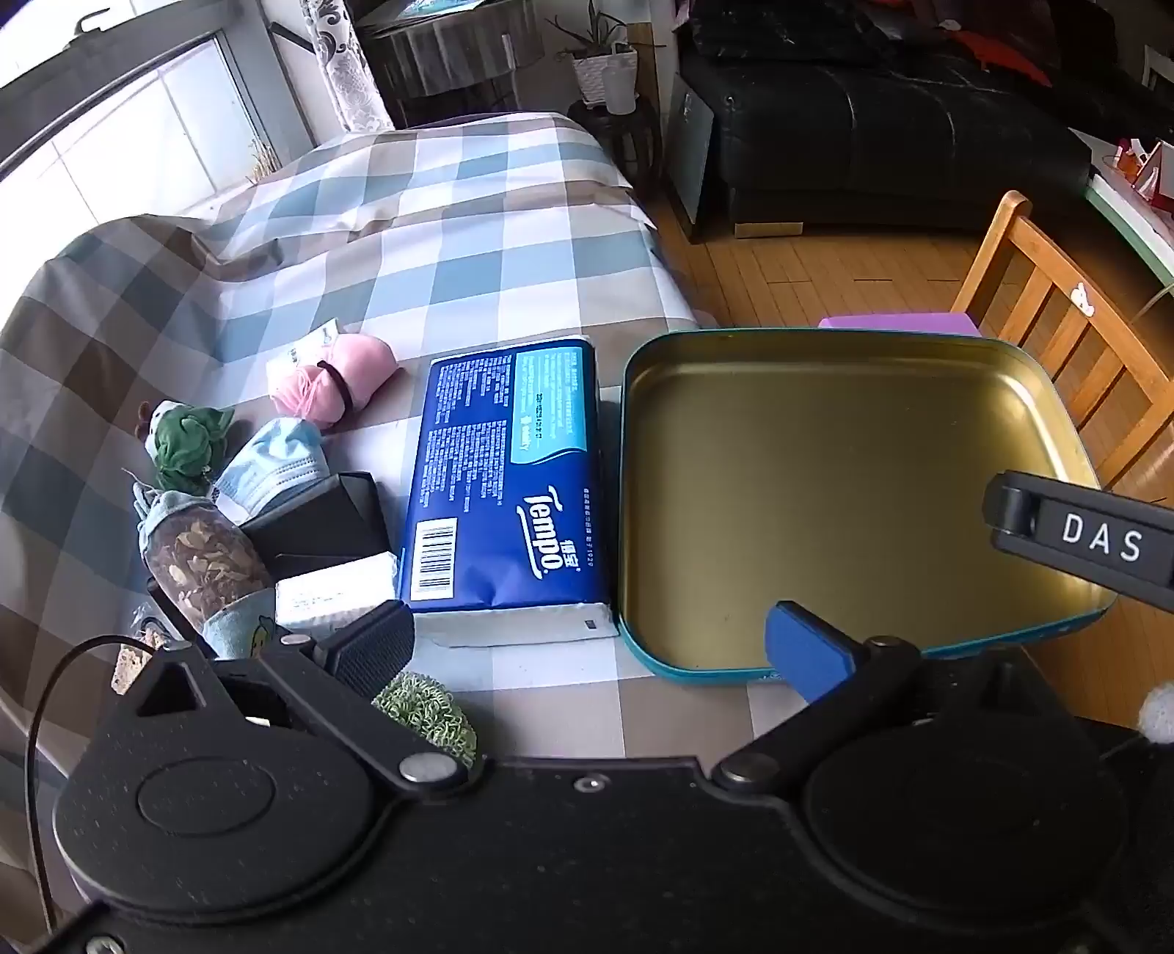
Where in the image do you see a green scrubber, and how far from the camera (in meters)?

column 429, row 715, 0.211 m

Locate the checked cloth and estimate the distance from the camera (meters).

column 455, row 220, 0.470 m

